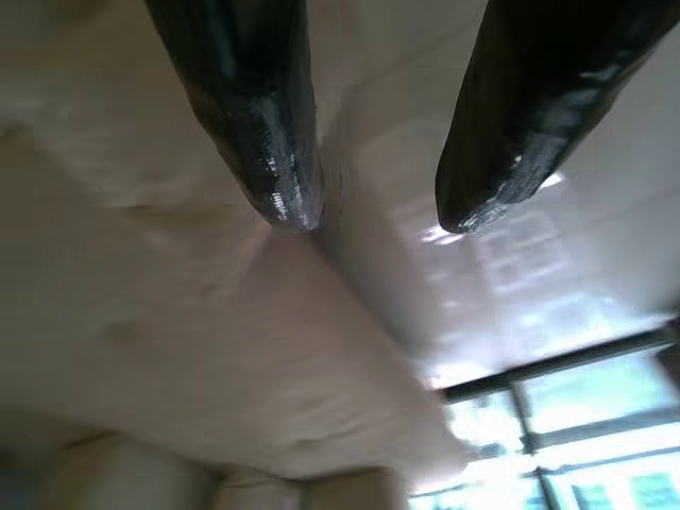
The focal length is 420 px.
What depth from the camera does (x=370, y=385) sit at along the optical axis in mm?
898

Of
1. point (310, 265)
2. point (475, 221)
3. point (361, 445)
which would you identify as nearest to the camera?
point (475, 221)

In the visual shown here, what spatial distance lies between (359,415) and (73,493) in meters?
0.626

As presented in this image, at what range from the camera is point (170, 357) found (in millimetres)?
800

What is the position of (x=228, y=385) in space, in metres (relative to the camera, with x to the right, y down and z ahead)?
(-0.221, 0.254, 0.844)

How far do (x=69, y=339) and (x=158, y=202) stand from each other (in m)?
0.559

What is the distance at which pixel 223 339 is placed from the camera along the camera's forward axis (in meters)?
0.791

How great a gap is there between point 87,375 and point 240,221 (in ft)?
1.974

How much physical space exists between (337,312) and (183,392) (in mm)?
350

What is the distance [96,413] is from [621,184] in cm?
124.8

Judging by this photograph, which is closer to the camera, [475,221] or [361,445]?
[475,221]

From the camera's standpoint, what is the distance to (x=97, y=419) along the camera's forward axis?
90.3 centimetres

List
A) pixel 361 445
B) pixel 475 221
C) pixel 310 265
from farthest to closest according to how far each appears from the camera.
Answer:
pixel 361 445, pixel 310 265, pixel 475 221

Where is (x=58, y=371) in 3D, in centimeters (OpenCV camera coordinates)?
(-53.7, 21.8, 80.6)

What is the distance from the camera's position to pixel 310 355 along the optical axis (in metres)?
0.821

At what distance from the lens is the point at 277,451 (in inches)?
41.07

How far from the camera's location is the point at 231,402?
0.875 meters

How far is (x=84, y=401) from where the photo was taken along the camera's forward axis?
856 millimetres

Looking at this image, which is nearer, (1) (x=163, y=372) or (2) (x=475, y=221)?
(2) (x=475, y=221)

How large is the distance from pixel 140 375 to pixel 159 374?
0.037 metres

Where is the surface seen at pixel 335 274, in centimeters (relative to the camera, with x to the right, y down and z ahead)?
(-1.0, 3.4, 86.4)

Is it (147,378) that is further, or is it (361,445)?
(361,445)

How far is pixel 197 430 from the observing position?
943 millimetres
